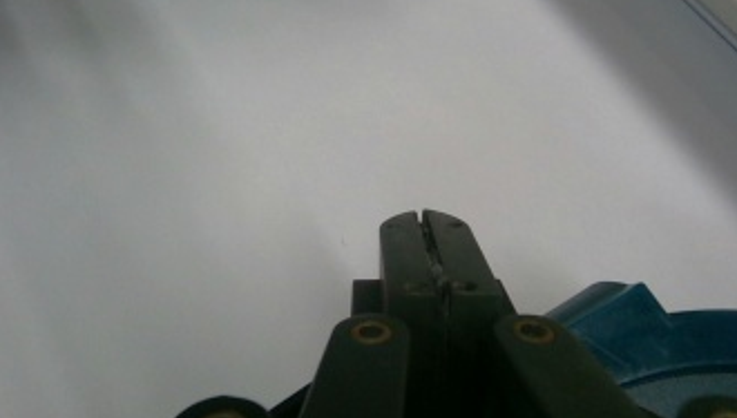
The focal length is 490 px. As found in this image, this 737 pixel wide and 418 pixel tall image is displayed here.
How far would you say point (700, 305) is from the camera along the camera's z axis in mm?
154

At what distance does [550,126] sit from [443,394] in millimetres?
129

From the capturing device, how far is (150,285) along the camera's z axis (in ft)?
0.529

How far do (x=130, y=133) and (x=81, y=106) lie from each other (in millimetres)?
23

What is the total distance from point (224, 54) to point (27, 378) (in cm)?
13.0

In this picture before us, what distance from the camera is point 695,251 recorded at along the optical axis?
160 mm

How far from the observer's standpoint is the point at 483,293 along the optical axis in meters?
0.078

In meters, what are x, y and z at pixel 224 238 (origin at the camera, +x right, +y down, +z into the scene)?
(-0.049, 0.010, 0.166)

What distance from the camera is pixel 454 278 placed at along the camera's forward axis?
82mm

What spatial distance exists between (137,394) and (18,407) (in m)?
0.036

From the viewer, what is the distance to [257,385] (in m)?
0.150

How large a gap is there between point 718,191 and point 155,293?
0.196 m

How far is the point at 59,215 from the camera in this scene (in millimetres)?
170

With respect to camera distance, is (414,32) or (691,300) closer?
(691,300)

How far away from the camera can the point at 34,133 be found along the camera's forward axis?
18.0 cm

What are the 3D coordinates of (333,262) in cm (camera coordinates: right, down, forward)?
(-1.1, 1.8, 16.2)

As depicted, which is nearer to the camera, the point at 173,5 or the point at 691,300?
the point at 691,300

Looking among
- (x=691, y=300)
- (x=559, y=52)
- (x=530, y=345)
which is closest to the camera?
(x=530, y=345)

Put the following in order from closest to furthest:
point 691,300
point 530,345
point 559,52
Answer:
point 530,345 → point 691,300 → point 559,52

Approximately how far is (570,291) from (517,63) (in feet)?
0.290

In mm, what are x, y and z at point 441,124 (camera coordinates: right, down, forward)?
(27, -31, 179)

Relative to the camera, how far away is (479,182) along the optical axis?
171 mm
